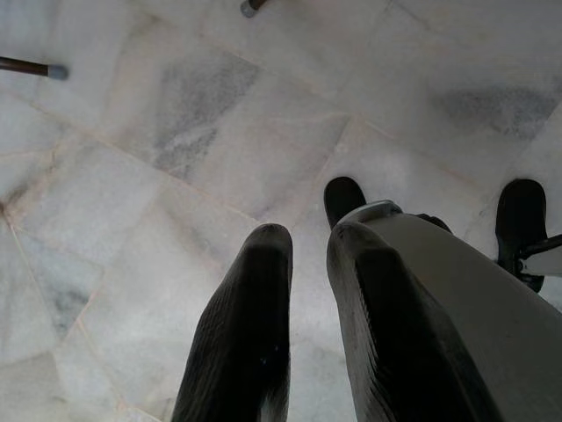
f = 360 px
need distance the tiled floor seen at (158, 133) to point (535, 156)
(a) 1.164 metres (b) 0.684 metres (c) 0.402 metres (d) 1.980 metres
b
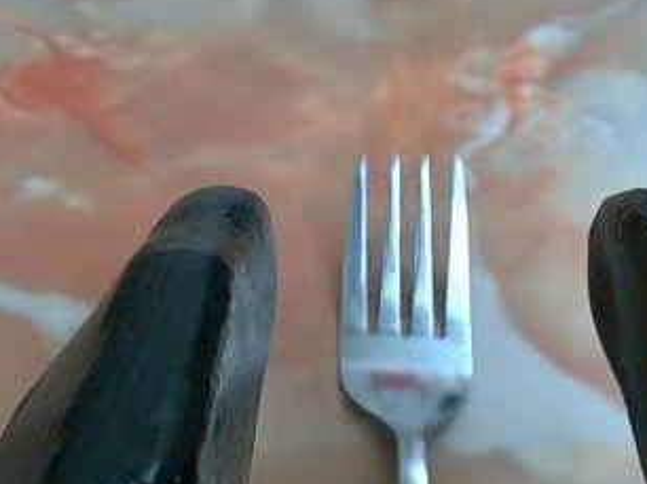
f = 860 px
need distance point (565, 34) to point (151, 138)
(a) 0.173 metres (b) 0.113 metres
b
